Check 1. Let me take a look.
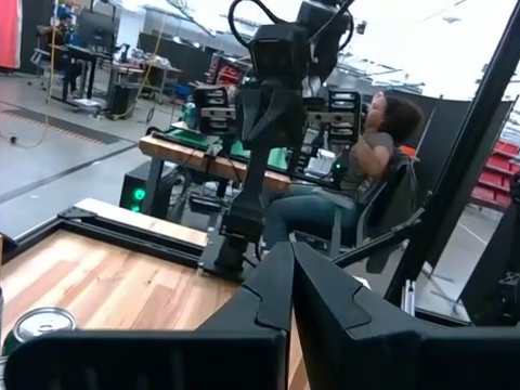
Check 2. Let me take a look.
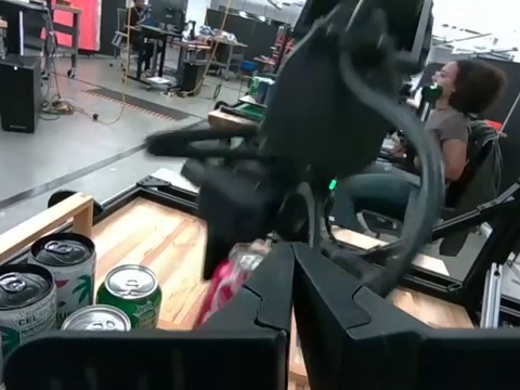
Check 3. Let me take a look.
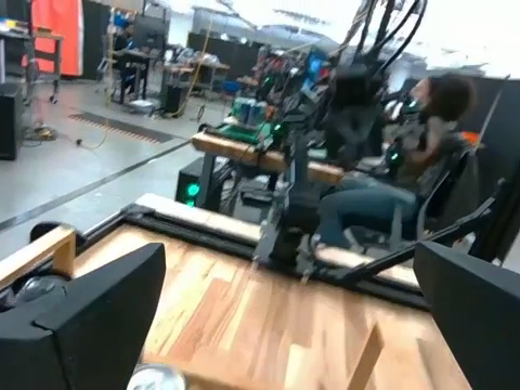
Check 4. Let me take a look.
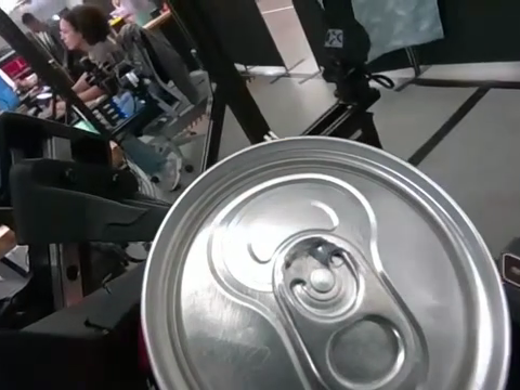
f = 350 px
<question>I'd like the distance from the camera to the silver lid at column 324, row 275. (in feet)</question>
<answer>The picture puts the silver lid at column 324, row 275 at a depth of 0.2 ft.</answer>
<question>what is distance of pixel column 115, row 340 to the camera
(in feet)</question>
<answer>Pixel column 115, row 340 lies at roughly 0.2 ft from the camera.</answer>
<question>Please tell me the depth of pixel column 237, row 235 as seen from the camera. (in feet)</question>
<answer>Pixel column 237, row 235 has a depth from the camera of 0.2 ft.</answer>
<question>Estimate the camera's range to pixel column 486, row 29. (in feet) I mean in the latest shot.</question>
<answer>The estimated depth of pixel column 486, row 29 from the camera is 5.4 ft.</answer>
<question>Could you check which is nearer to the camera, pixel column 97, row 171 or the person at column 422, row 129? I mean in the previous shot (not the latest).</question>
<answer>Between pixel column 97, row 171 and the person at column 422, row 129, the one more in the foreground is the person at column 422, row 129.</answer>
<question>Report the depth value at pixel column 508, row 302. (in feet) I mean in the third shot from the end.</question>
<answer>Measured from the camera, pixel column 508, row 302 is 2.4 ft away.</answer>
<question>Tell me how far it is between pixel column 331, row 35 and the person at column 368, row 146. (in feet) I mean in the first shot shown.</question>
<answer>The distance from pixel column 331, row 35 to the person at column 368, row 146 is 4.9 ft.</answer>
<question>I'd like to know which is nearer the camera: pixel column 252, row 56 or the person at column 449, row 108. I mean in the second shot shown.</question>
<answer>In the depth comparison of pixel column 252, row 56 and the person at column 449, row 108, the closer one is the person at column 449, row 108.</answer>
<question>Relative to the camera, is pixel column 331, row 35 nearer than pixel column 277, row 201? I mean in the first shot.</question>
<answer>Yep.</answer>
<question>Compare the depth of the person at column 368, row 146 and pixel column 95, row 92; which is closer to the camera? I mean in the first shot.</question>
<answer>Between the person at column 368, row 146 and pixel column 95, row 92, the one that comes first in depth is the person at column 368, row 146.</answer>
